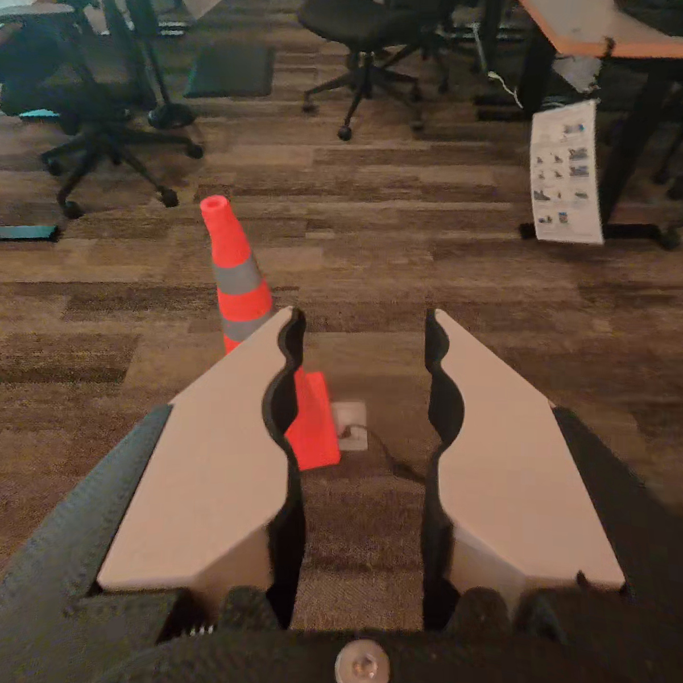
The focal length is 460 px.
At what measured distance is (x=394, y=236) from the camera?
1.85 metres

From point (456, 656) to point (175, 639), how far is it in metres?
0.03

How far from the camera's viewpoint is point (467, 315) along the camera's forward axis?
1.55 meters

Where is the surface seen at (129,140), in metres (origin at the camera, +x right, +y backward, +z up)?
(-0.904, -2.077, 0.866)

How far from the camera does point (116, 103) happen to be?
176.6 cm

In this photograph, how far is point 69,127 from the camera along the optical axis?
1.93 meters

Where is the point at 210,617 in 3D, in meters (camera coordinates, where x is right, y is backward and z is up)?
(-0.018, -0.065, -0.039)

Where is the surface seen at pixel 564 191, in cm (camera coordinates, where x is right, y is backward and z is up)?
(76.9, -153.1, 50.6)

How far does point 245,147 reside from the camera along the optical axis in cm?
234.3

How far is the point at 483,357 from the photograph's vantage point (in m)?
0.11

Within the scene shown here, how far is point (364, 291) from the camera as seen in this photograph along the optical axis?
1.65m

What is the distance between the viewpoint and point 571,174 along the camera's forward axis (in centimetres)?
148.0

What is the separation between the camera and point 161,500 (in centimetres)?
7.5
